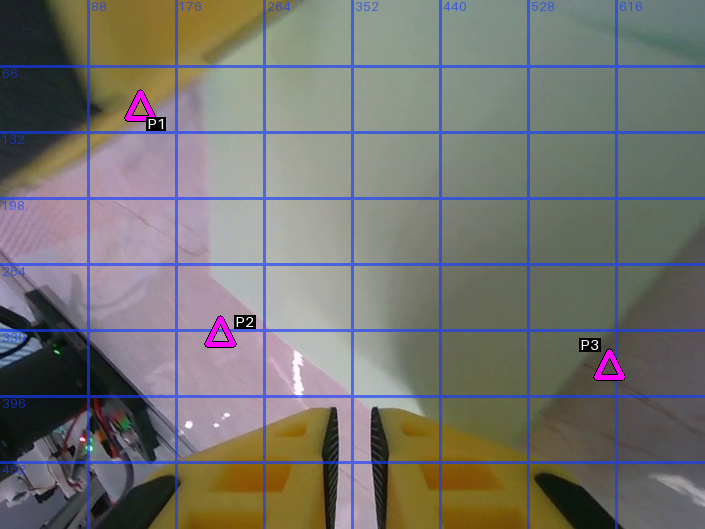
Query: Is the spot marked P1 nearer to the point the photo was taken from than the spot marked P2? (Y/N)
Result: Y
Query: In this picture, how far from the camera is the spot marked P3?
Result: The spot marked P3 lies at roughly 6.6 cm from the camera.
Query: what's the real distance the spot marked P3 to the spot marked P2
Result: Measured point to point, the spot marked P3 and the spot marked P2 are 12.6 cm apart.
